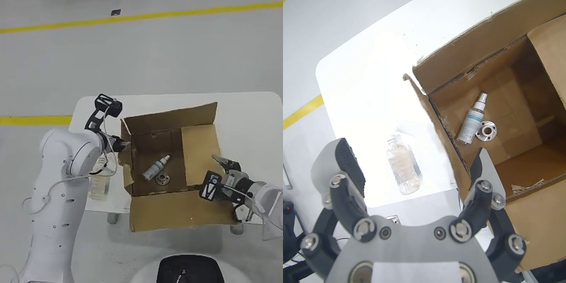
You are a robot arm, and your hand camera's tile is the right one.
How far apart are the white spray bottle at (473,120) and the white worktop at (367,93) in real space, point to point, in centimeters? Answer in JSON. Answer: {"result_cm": 33.0}
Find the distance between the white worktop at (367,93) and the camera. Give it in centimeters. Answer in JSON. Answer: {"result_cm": 39.6}
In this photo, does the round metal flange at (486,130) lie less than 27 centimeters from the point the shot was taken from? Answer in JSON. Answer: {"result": false}
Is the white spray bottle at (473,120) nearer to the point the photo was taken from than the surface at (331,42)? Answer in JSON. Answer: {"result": true}
